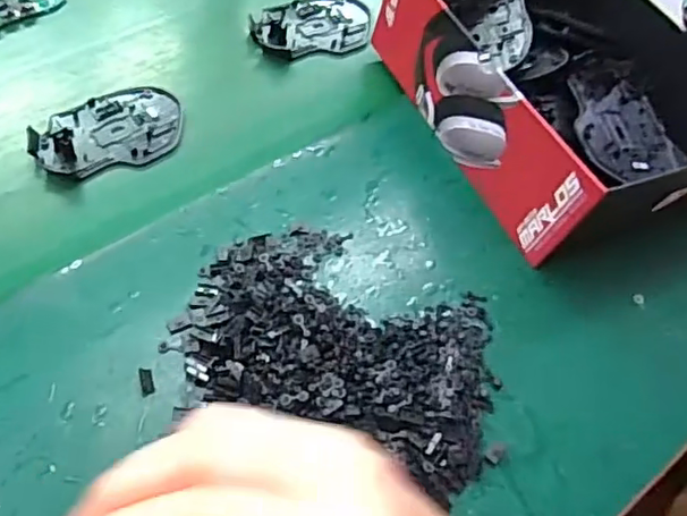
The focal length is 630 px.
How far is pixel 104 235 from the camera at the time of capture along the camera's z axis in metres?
0.40

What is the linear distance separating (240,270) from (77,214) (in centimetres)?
12.1

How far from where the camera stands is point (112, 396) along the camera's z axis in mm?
350

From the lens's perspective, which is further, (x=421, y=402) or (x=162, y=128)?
(x=162, y=128)

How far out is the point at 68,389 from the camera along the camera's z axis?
13.59 inches

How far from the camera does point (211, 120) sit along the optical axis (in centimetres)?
47.4

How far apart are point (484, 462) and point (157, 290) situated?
21.5 centimetres

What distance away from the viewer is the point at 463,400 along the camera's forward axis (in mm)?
393

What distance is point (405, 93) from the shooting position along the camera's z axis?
0.52 metres

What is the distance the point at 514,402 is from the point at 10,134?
15.37 inches

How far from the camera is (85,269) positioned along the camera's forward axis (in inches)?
15.14

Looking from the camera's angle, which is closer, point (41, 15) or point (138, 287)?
point (138, 287)

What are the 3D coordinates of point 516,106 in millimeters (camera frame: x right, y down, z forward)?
(106, -97, 416)

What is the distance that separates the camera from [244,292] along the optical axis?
0.39 meters

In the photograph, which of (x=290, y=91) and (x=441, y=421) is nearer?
(x=441, y=421)

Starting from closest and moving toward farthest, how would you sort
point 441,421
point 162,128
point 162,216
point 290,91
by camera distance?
point 441,421
point 162,216
point 162,128
point 290,91

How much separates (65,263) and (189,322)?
0.304 feet

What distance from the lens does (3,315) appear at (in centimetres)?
35.7

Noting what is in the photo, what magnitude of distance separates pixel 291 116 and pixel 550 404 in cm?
27.0

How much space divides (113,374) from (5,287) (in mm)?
91

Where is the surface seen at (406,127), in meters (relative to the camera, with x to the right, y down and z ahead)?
(0.046, -0.104, 0.507)

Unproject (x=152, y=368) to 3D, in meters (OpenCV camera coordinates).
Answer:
(-0.113, 0.064, 0.361)

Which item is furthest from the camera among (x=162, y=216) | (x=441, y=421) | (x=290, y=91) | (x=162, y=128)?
(x=290, y=91)
